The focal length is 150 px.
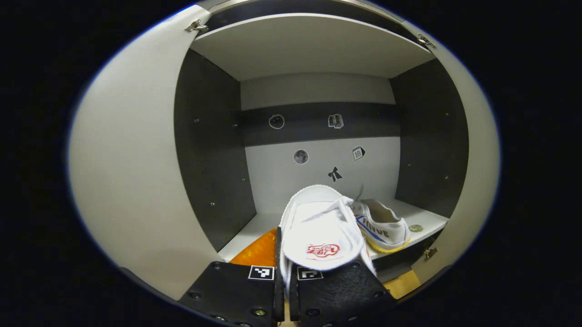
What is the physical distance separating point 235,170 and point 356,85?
0.447 metres

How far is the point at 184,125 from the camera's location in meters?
0.162

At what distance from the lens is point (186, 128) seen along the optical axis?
0.166 meters

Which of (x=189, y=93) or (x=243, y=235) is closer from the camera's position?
(x=189, y=93)

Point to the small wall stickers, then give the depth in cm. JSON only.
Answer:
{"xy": [335, 121], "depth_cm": 38.2}

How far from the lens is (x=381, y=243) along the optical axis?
0.164 metres

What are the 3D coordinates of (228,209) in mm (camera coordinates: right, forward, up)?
(-132, 284, -108)

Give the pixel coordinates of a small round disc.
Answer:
[415,228]

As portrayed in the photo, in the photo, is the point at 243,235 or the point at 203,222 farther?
the point at 243,235

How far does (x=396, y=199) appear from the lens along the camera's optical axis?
41.4 centimetres

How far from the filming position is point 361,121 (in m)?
0.379

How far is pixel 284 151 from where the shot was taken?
1.327 feet

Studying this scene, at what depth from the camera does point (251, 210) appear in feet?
1.369

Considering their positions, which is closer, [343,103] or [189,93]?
[189,93]

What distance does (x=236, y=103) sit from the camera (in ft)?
1.132

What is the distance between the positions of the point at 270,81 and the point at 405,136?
0.452 metres

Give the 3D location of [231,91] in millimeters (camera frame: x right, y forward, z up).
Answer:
(-151, 313, 217)

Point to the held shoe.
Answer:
[320,236]

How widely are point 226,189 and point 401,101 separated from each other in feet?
1.851

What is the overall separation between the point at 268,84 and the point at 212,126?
22.9 centimetres
